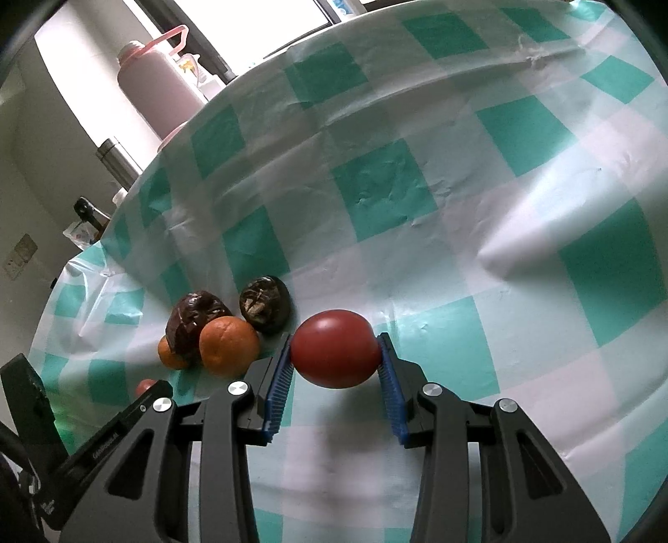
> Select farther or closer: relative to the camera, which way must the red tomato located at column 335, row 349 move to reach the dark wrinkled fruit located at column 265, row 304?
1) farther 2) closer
1)
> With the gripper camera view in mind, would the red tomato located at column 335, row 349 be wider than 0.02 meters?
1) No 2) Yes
2)
